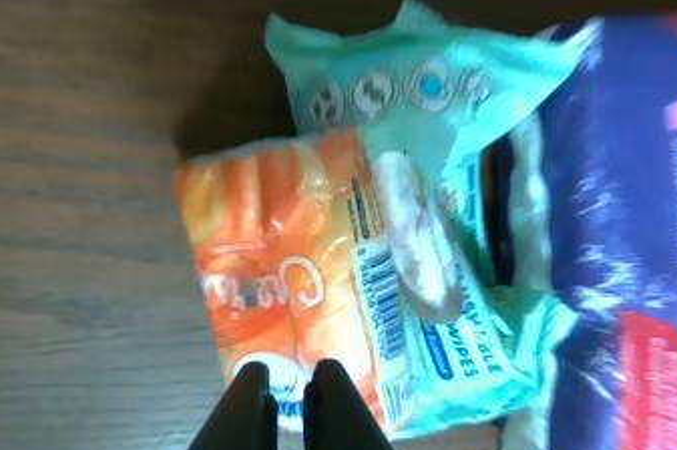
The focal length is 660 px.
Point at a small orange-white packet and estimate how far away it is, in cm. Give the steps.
Pixel: (280, 211)
Opposite edges: (210, 317), (395, 269)
Span in the image = √((395 − 210)² + (317 − 269)²) = 191 px
Real span ≈ 4.7 cm
Distance from the camera = focal length × real span / span in the image = 660 × 4.7 / 191 = 16.2 cm
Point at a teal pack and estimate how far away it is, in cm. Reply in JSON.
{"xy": [436, 85], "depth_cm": 15.8}
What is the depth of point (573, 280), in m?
0.16
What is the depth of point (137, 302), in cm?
19.6
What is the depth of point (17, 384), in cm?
19.3
